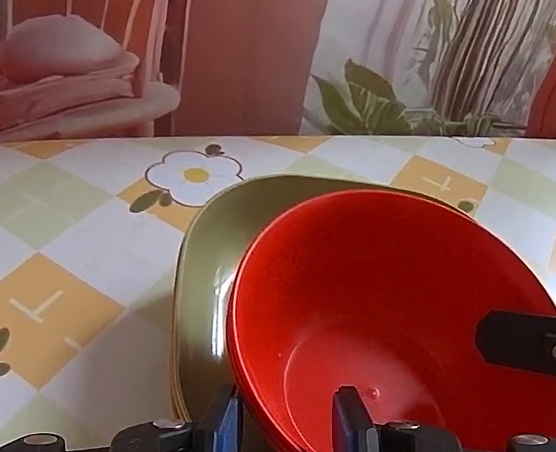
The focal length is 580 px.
Could you check which is nearer to the camera, the surface at (464, 117) or the surface at (273, 427)?
the surface at (273, 427)
Let me check the distance from the surface at (464, 117) to the surface at (164, 51). Give it in centimeters.
~33.2 cm
Estimate the camera's range to the surface at (161, 203). Give it in centimeters.
~30.9 cm
